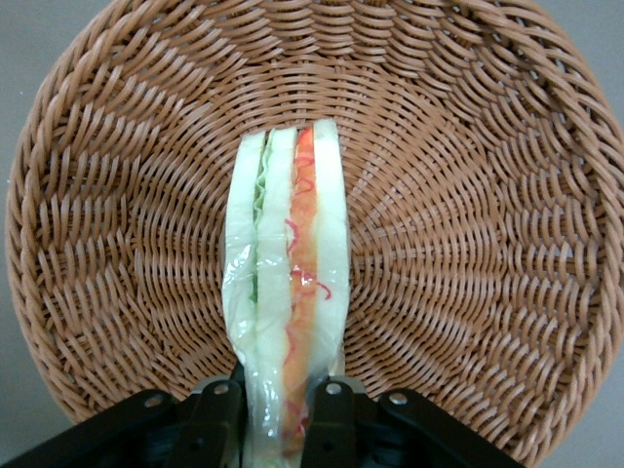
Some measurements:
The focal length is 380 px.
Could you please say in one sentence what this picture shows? A sandwich in clear plastic wrap is between the black jaws of a gripper, above a round, brown woven basket on a grey surface.
If I'm looking through this camera, how far away is the spot at pixel x=291, y=331 in mm? Number only. 122
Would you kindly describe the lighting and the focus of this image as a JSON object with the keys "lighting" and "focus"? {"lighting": "fairly even, slightly dim", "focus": "slightly soft"}
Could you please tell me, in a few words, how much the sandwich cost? Can't tell from the photo.
Find the depth of the spot at pixel x=296, y=142. Give it in mm. Number only. 159
Which is closer: the spot at pixel x=360, y=42, the sandwich at x=288, y=292? sandwich at x=288, y=292
